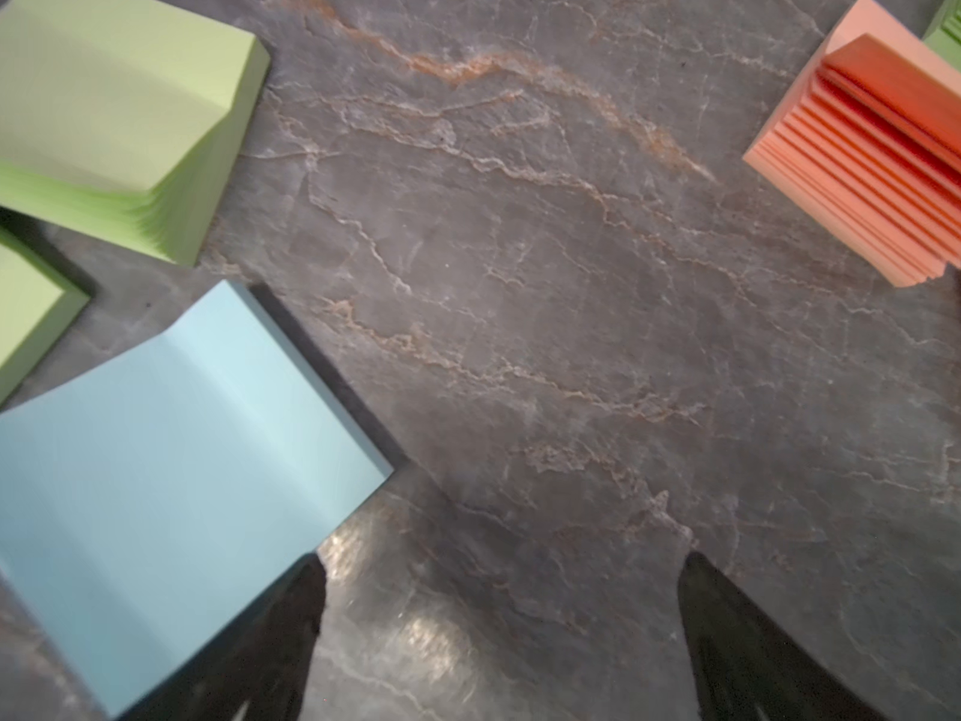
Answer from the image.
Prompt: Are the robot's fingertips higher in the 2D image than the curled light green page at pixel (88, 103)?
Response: No.

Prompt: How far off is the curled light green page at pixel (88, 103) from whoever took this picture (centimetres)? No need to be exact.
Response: 12 centimetres.

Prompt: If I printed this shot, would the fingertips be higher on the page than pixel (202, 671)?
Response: Yes.

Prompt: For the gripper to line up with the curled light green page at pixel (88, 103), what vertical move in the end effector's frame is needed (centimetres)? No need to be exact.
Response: 10 centimetres up.

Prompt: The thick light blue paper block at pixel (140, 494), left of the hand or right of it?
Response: Left.

